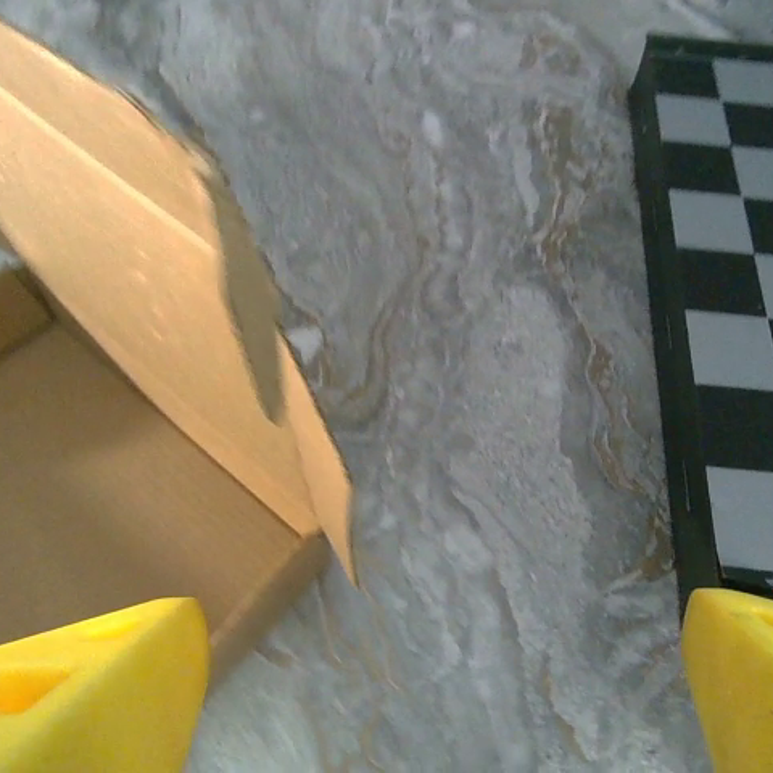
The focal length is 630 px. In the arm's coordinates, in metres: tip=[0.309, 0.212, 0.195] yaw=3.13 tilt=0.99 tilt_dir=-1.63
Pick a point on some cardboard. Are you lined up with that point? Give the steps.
Cardboard: at (126, 443)
Spot straight below the gripper: (414, 713)
Error right in the image: about -0.134 m
Error up in the image: about 0.113 m
Image right, in the arm's axes = (cos(yaw), sin(yaw)) = (cos(3.13), sin(3.13)) = (-1.000, 0.012)
Image up, in the arm's axes = (-sin(yaw), cos(yaw)) = (-0.012, -1.000)
Move = error right * image right + error up * image up = -0.134 * (-1.000, 0.012) + 0.113 * (-0.012, -1.000) = (0.133, -0.115) m
Goal = tip + move = (0.309, 0.212) + (0.133, -0.115) = (0.442, 0.097) m
Distance to move = sqrt(0.133^2 + (-0.115)^2) = 0.176 m
Lined up (within 0.02 m)? 0.176 >= 0.02, so no
